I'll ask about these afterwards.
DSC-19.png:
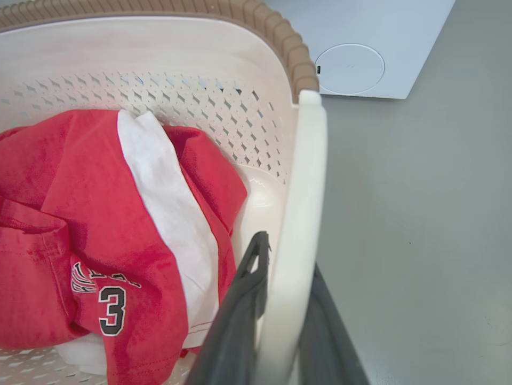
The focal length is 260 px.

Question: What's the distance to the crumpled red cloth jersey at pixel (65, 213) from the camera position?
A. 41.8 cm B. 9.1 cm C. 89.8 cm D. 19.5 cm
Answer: D. 19.5 cm

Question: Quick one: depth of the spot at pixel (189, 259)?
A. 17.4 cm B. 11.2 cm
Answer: A. 17.4 cm

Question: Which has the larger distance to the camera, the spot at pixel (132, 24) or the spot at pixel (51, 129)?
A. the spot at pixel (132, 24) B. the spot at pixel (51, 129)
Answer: B. the spot at pixel (51, 129)

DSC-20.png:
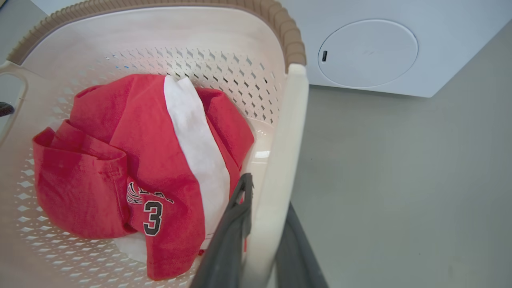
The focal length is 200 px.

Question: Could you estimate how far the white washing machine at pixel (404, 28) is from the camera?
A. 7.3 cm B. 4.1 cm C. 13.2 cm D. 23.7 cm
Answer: C. 13.2 cm

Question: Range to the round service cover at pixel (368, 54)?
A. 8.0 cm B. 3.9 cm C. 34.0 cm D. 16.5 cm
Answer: D. 16.5 cm

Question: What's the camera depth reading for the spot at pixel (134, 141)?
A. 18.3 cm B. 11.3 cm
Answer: A. 18.3 cm

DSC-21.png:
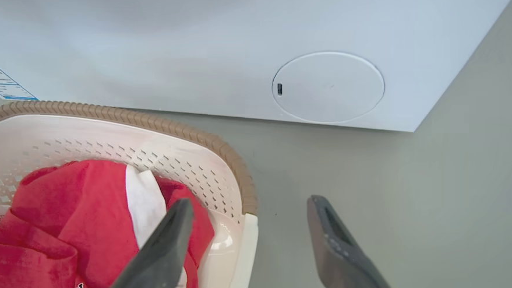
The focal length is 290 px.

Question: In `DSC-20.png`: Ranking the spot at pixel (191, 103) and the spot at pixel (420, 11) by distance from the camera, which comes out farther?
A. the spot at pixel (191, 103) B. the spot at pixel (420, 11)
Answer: A. the spot at pixel (191, 103)

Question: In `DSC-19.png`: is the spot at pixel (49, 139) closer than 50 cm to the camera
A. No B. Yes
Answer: B. Yes

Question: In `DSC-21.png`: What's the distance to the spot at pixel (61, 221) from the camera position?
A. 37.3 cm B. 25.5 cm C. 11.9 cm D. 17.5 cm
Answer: B. 25.5 cm

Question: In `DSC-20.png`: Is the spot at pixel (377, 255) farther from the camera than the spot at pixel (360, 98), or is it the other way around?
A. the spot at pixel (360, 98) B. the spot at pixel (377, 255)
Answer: A. the spot at pixel (360, 98)

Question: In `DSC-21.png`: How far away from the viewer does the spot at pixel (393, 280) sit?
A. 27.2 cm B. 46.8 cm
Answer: A. 27.2 cm

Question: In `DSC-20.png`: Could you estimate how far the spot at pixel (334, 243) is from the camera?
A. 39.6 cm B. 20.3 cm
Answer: B. 20.3 cm

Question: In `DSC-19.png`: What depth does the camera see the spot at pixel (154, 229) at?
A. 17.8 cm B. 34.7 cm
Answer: A. 17.8 cm

